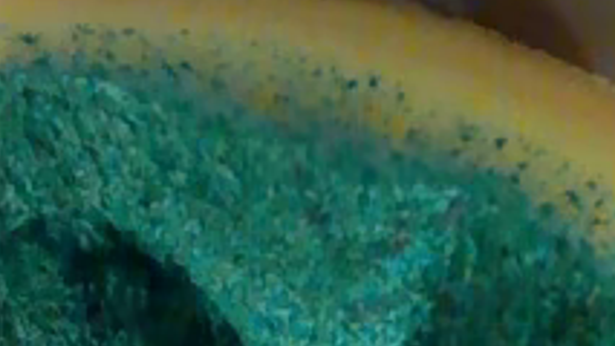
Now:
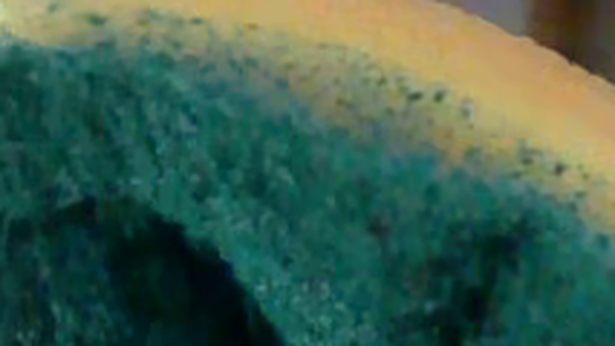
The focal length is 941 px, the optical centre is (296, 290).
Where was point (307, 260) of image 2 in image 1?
moved
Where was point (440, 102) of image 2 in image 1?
moved
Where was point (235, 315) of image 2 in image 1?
moved
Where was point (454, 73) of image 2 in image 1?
moved
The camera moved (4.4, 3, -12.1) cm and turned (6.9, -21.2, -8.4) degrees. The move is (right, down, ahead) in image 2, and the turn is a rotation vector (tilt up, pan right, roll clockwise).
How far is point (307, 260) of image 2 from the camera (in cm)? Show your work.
Same point in image 1: it moved, so can't triangulate
Estimated depth ≈ 6.9 cm
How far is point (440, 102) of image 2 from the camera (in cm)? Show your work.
Same point in image 1: it moved, so can't triangulate
Estimated depth ≈ 6.6 cm
